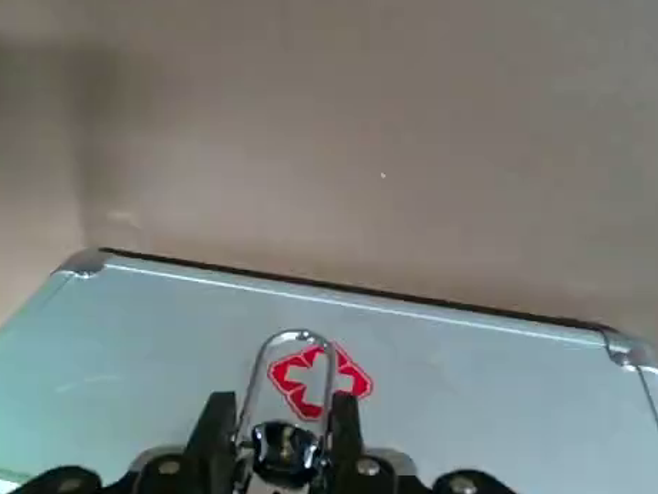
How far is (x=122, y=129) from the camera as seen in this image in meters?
0.210

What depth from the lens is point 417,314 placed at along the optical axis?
21.3 centimetres

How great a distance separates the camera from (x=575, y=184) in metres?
0.189

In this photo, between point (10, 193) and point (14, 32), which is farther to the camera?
point (10, 193)

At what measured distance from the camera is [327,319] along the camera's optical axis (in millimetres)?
210

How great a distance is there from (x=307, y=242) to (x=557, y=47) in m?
0.111

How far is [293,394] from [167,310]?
2.49 inches

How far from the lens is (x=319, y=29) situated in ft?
0.581

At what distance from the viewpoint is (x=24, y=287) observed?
0.876 feet

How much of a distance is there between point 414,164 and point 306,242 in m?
0.054

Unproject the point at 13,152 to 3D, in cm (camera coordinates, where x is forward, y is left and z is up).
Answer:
(22.6, 13.1, 4.0)

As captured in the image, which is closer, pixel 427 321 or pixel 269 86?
pixel 269 86

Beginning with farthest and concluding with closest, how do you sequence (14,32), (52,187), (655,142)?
(52,187), (14,32), (655,142)

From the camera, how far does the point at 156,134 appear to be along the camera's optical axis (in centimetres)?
20.9

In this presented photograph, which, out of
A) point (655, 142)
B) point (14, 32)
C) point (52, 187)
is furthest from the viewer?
point (52, 187)

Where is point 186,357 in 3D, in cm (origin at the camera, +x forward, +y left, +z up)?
(19.1, 5.0, -3.8)

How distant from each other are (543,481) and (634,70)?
124 mm

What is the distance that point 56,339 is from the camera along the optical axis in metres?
0.195

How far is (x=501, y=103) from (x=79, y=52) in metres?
0.149

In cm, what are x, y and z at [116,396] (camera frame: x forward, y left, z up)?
(17.7, 6.9, -4.8)

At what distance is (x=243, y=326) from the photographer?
0.206m

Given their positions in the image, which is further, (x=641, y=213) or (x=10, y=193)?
(x=10, y=193)

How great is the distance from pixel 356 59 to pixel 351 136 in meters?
0.027
